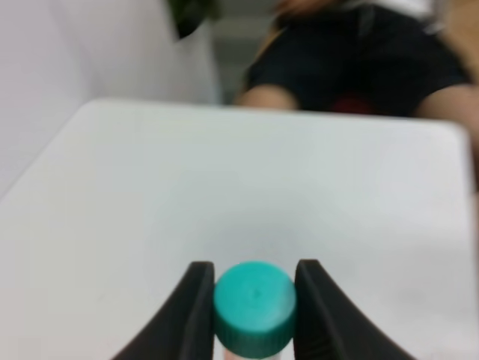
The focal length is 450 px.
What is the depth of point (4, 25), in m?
0.61
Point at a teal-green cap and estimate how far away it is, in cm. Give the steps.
Position in the image: (255, 292)
Edges: (215, 310), (295, 310)
Span in the image = 295 - 215 = 80 px
Physical span ≈ 1.8 cm
Distance = focal length · physical span / span in the image = 450 · 1.8 / 80 = 10.1 cm
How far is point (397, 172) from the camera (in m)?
0.57
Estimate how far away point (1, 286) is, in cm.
52.3
